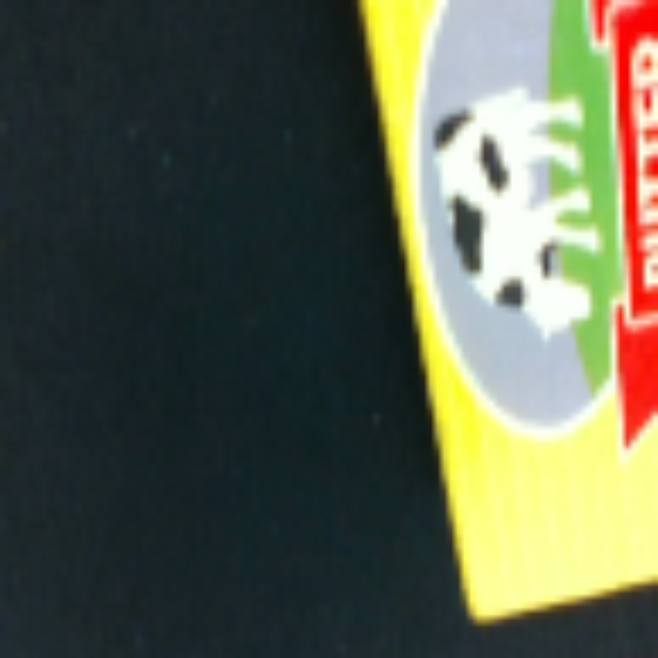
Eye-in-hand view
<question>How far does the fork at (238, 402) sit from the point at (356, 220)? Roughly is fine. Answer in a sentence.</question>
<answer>I don't see the fork anywhere in the frame.</answer>
<question>Need depth of the butter at (573, 234) from the camera. Roughly is fine. Answer in a sentence.</question>
<answer>The depth is 0.10 m.</answer>
